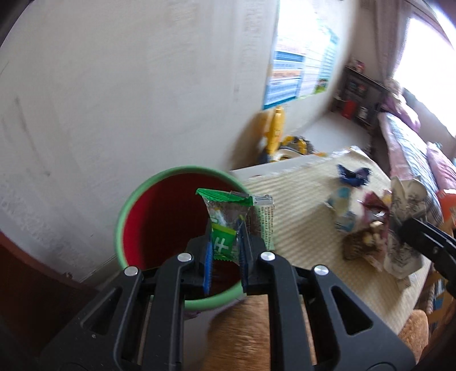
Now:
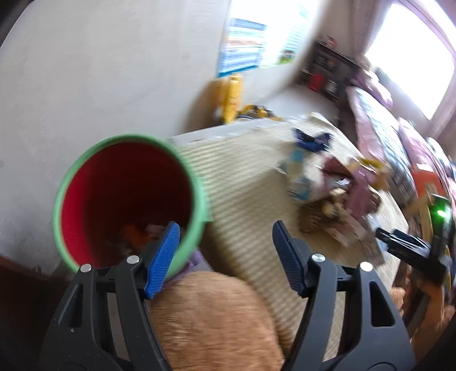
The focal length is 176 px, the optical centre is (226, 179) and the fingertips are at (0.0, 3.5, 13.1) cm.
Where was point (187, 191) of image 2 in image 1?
[251, 222]
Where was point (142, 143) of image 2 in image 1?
[207, 175]
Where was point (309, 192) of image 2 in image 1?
[353, 225]
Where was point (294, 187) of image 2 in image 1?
[341, 220]
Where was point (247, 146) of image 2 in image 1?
[300, 182]
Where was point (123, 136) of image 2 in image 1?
[188, 167]
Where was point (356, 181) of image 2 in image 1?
[390, 212]
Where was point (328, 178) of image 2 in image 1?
[368, 211]
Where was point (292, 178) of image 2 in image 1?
[339, 212]
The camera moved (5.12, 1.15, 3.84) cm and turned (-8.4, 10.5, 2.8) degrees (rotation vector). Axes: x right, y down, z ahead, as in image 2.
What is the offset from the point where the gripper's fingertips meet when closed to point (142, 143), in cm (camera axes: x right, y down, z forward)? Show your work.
In image 1: (207, 175)
Lens distortion: too large to triangulate
Depth ≈ 26.8 cm
Right of the camera ≈ -14.2 cm
Down from the camera ≈ -6.0 cm
Offset = (right, down, depth) - fingertips = (-14.2, -6.0, 26.8) - (0.0, 3.5, 13.1) = (-14.2, -9.5, 13.7) cm
Between the fingers? no
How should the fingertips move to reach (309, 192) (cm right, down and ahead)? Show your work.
In image 1: (353, 225)
Lens distortion: too large to triangulate
Depth ≈ 26.3 cm
Right of the camera ≈ 13.5 cm
Down from the camera ≈ 2.2 cm
Offset = (right, down, depth) - fingertips = (13.5, 2.2, 26.3) - (0.0, 3.5, 13.1) = (13.5, -1.3, 13.2) cm
Between the fingers? no
